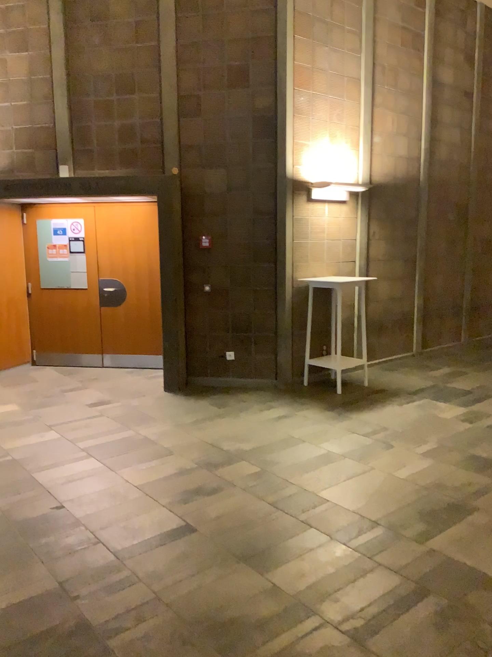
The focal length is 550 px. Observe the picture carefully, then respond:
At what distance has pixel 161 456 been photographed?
3953mm

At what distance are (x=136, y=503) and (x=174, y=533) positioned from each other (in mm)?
439

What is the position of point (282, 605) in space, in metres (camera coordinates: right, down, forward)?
(0.16, 1.21, 2.32)

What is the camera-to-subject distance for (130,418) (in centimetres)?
484

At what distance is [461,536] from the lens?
2857mm

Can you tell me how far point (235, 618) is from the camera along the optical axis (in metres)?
2.25

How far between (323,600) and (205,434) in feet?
7.25

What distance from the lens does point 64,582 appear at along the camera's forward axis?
2492 mm

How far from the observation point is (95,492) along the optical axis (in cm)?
338

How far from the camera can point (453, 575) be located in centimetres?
253

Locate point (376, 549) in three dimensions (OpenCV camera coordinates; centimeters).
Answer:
(66, 114, 274)

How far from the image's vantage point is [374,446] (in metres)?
4.13

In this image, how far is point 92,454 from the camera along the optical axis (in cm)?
400

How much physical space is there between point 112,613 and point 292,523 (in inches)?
43.2

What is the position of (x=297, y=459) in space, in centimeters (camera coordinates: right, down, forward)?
(37, 99, 390)
